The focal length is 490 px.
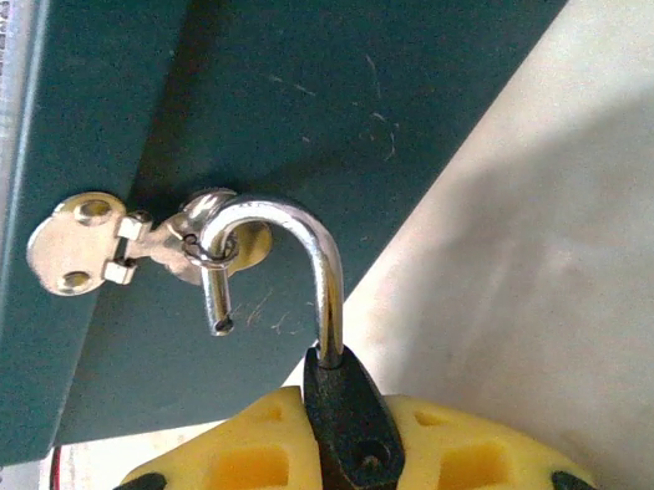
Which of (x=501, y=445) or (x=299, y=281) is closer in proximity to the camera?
(x=501, y=445)

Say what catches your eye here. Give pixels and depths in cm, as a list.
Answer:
- small black padlock (341, 387): 8.4 cm
- metal hasp (84, 245): 7.8 cm
- blue painted tin (315, 57): 7.4 cm

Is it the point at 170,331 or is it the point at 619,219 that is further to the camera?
the point at 170,331

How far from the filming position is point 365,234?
0.359 ft

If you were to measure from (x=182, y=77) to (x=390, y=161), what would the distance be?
4.3 centimetres

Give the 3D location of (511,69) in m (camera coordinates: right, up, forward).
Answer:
(0.034, 0.032, 0.088)

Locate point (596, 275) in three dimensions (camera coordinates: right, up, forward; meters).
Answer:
(0.042, -0.005, 0.075)

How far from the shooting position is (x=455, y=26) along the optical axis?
0.077 meters

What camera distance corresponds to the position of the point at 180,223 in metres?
0.083

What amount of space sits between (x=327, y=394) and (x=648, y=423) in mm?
48

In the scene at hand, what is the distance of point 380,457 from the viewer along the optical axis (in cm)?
6.9

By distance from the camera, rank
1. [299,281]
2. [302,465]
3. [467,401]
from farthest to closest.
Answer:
[299,281], [467,401], [302,465]

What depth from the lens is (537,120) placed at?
0.085 meters

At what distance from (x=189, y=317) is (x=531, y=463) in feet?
0.248

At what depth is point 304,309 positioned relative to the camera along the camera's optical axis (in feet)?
0.414

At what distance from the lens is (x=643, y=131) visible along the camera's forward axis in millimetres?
70

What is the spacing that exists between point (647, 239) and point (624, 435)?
1.14 inches

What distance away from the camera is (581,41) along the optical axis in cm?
7.9
